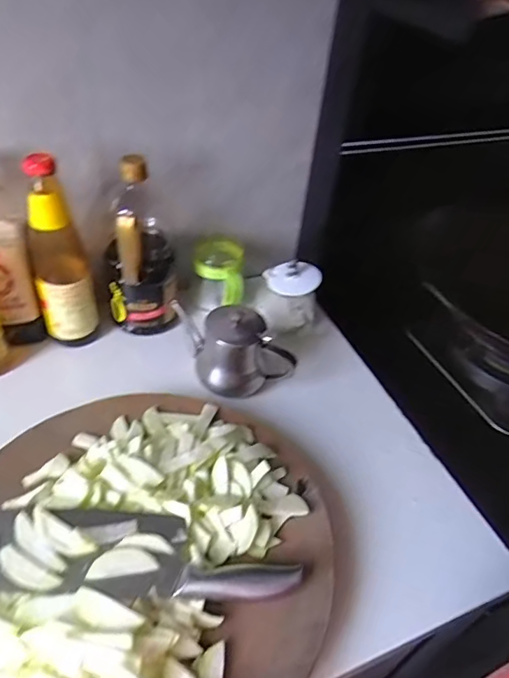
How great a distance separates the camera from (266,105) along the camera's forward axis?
65.0 cm

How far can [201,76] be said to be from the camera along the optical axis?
61.4cm

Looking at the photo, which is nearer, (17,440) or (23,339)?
(17,440)

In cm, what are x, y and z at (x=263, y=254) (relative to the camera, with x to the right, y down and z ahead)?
(1.6, -15.2, 89.5)

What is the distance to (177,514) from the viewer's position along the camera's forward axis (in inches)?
19.15

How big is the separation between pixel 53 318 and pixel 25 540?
349 mm

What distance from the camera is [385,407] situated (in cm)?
72.7

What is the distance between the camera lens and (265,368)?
2.320ft

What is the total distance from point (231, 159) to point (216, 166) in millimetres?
24

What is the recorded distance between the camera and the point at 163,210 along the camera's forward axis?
793 mm

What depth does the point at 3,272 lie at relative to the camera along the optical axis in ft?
2.132

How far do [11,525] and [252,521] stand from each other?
0.221 m

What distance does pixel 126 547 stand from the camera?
0.454m

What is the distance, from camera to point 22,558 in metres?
0.430

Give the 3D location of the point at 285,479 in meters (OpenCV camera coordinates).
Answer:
(0.035, 0.157, 0.561)

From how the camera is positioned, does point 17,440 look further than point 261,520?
Yes

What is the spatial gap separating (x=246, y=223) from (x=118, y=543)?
559 mm

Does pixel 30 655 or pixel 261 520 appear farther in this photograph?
pixel 261 520

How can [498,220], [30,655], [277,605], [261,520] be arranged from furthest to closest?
1. [498,220]
2. [261,520]
3. [277,605]
4. [30,655]

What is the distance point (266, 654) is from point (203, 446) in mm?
205

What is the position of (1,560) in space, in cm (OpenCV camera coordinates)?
(-21.5, 18.8, 42.5)

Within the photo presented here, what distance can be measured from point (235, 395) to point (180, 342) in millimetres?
150

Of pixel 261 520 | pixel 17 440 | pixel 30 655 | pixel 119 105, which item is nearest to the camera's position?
pixel 30 655
